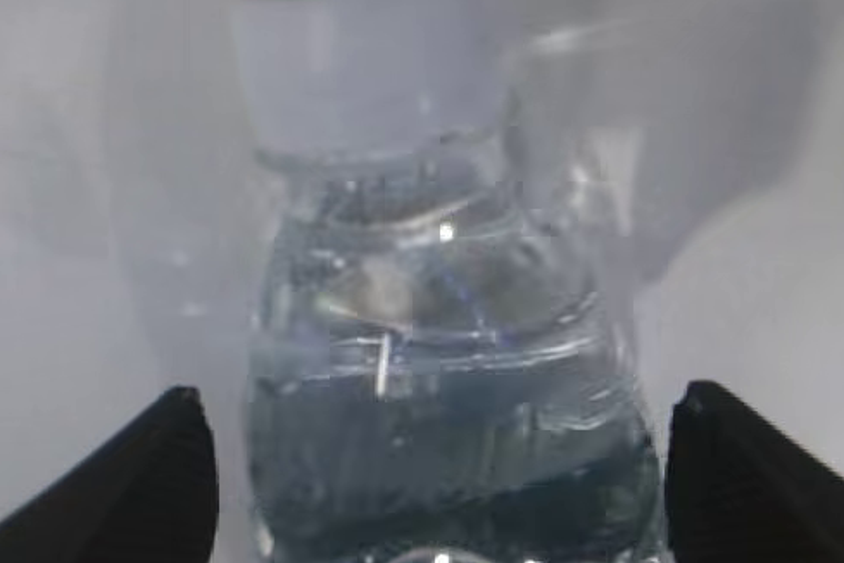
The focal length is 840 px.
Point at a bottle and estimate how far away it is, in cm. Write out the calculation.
Location: (453, 463)
Edge pixels: (252, 340), (606, 311)
Span in the image = sqrt((606 - 252)^2 + (340 - 311)^2) = 355 px
Actual span ≈ 6.3 cm
Depth = focal length * actual span / span in the image = 840 * 6.3 / 355 = 14.9 cm
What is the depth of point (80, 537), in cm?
8.0
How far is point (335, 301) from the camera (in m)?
0.143
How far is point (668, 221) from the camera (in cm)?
14.3
